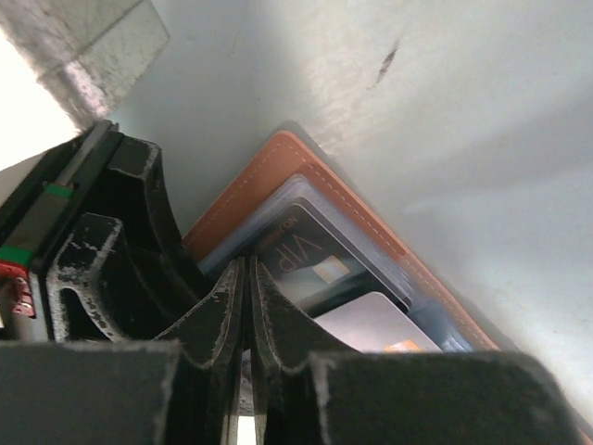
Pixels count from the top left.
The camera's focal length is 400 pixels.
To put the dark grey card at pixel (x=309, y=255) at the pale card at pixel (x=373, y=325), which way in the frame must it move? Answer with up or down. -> down
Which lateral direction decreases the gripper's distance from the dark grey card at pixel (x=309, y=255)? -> right
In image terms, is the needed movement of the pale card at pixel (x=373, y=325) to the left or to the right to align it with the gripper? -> left
